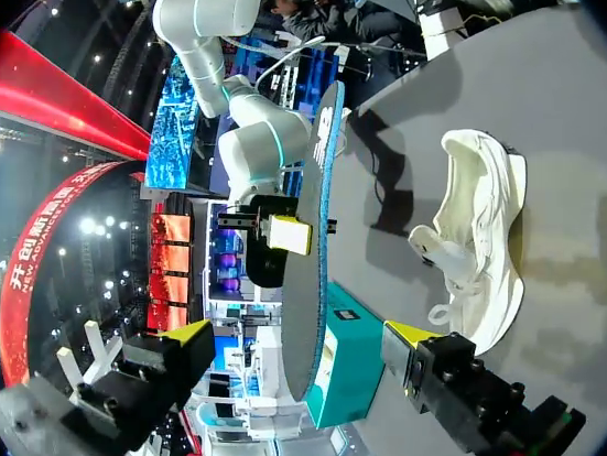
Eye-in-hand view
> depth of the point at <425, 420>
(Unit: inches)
Estimated at 11.0 inches.
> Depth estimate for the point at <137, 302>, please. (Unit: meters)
The depth is 5.680 meters.
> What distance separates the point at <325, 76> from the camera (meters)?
It's 2.209 meters away.
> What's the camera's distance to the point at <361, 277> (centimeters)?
The depth is 61.3 centimeters.
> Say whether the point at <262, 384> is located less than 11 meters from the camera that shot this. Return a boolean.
True
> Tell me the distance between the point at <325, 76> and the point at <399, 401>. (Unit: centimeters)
Around 277.3 centimeters, point to point.
